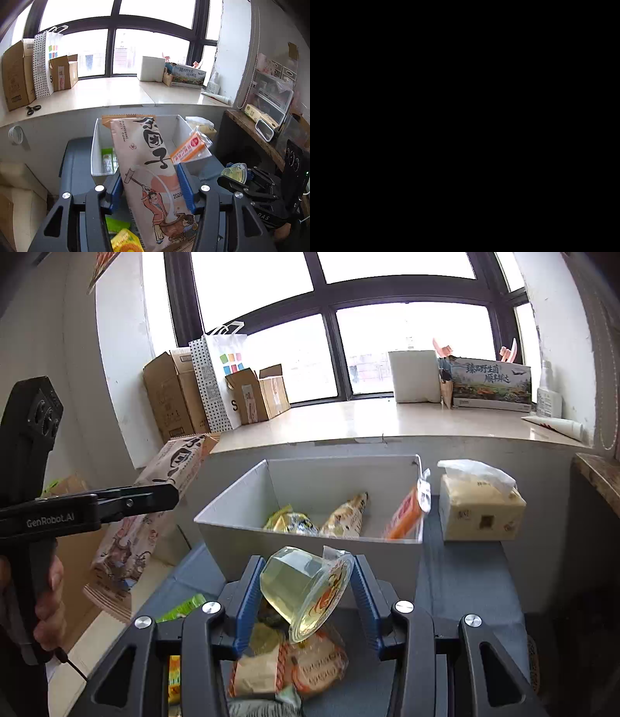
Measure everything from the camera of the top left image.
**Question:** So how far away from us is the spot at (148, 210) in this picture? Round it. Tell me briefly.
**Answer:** The spot at (148, 210) is at a depth of 9 centimeters.

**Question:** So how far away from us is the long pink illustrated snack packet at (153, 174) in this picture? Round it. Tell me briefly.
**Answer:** The long pink illustrated snack packet at (153, 174) is at a depth of 11 centimeters.

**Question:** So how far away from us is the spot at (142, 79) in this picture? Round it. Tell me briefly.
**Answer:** The spot at (142, 79) is at a depth of 74 centimeters.

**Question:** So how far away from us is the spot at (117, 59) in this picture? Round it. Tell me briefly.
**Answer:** The spot at (117, 59) is at a depth of 77 centimeters.

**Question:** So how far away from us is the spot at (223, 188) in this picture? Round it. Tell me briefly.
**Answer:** The spot at (223, 188) is at a depth of 32 centimeters.

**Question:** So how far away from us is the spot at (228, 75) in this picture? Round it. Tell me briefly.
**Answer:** The spot at (228, 75) is at a depth of 62 centimeters.

